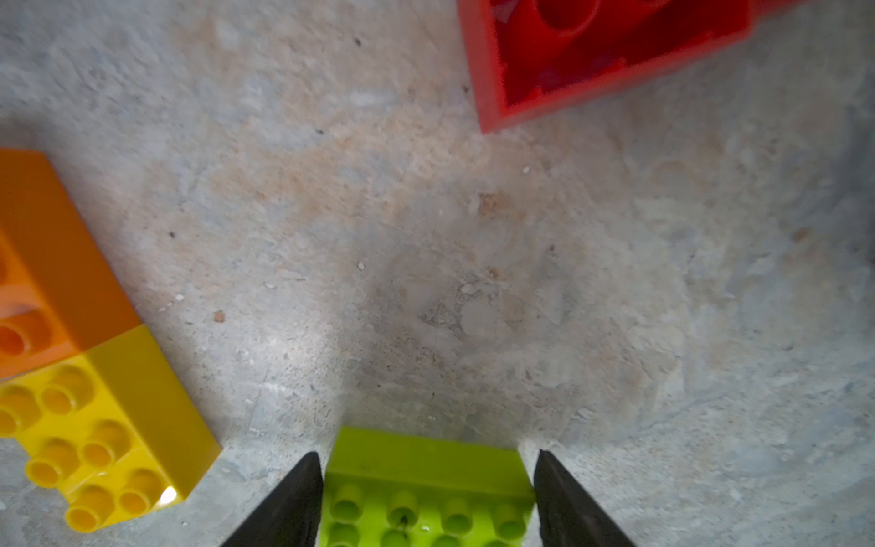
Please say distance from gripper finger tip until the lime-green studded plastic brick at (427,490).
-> 8 mm
